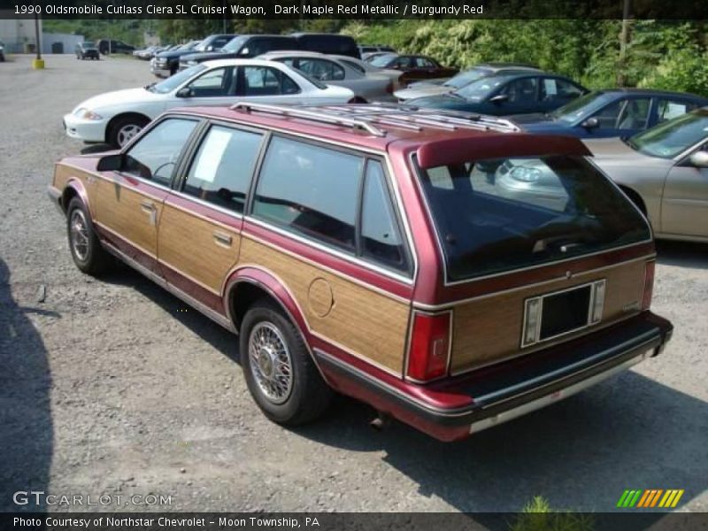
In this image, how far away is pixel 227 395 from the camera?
4348 millimetres

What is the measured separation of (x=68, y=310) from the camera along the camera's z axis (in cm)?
551

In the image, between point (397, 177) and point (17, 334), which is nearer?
point (397, 177)

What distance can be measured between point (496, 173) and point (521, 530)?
5.65ft

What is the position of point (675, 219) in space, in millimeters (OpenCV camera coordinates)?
(3084, -445, 7078)

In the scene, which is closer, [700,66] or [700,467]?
[700,467]

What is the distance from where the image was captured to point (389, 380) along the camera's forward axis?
10.6 feet

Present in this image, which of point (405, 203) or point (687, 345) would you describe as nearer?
point (405, 203)

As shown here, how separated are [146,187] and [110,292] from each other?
3.92ft

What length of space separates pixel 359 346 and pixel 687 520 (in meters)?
1.68

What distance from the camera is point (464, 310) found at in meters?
3.16

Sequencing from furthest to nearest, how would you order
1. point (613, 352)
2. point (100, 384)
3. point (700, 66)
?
point (700, 66) → point (100, 384) → point (613, 352)

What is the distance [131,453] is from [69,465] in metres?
0.30

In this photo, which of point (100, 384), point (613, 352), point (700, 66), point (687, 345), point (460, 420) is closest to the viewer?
point (460, 420)

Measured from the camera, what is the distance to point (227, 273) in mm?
4184

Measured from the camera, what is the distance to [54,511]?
3277mm

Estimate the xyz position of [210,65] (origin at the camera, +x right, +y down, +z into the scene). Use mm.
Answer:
(-2231, -3096, 11453)

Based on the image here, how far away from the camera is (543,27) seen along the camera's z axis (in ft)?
85.1

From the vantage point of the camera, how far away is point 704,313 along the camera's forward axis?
5.84 meters

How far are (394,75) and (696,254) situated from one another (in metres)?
11.3

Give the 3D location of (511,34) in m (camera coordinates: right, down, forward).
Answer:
(5.77, -8.46, 27.11)

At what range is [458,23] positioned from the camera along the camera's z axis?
3041 cm

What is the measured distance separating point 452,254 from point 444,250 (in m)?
0.04
